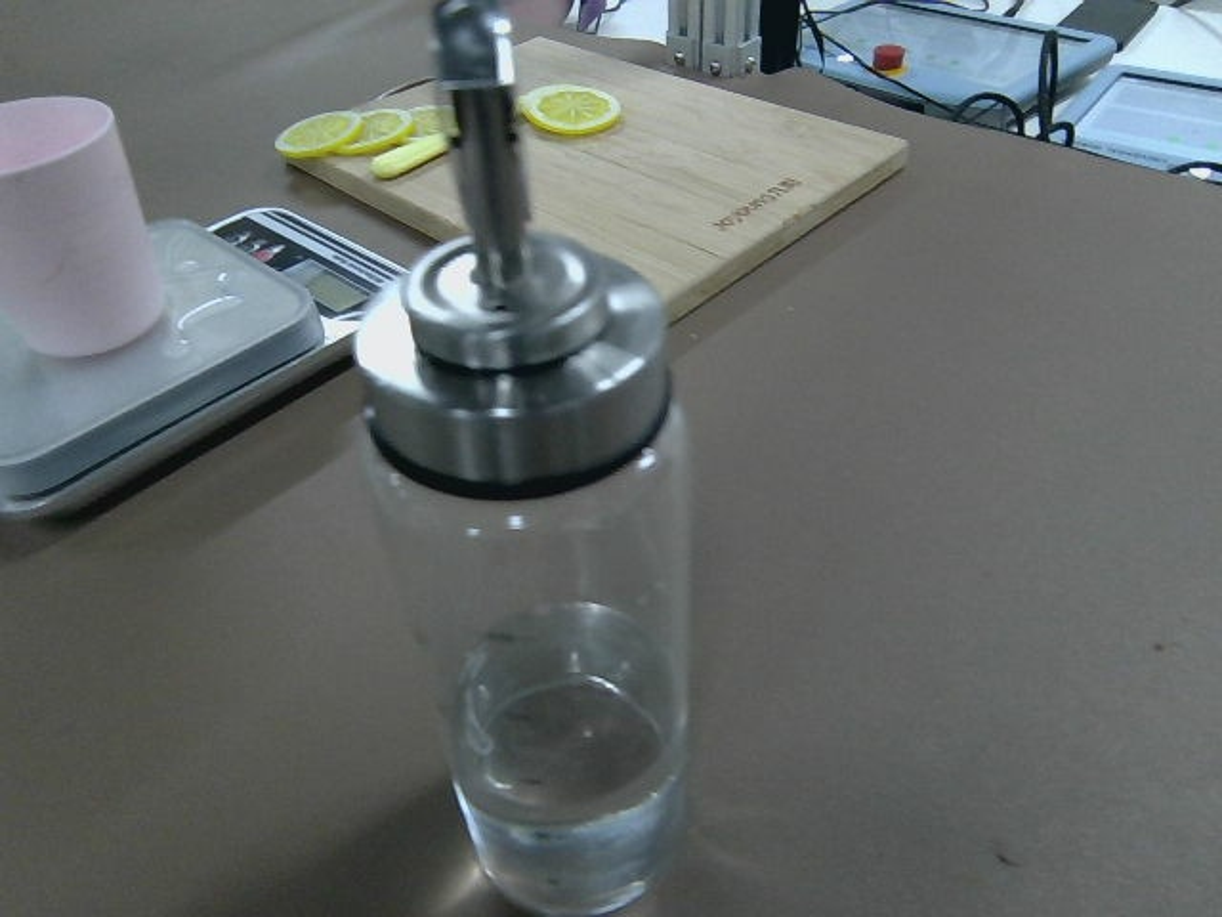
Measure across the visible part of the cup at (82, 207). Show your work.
Real span ≈ 10.1 cm
Endpoints: (82, 98), (82, 354)
Apparent span = 354 - 98 = 256 px
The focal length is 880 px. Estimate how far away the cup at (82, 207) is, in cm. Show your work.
Distance from the camera = focal length · real span / apparent span = 880 · 10.1 / 256 = 34.7 cm
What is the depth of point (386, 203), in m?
0.520
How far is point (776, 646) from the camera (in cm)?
28.8
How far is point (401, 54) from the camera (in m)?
0.737
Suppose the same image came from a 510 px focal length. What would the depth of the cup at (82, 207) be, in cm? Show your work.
Distance from the camera = focal length · real span / apparent span = 510 · 10.1 / 256 = 20.1 cm
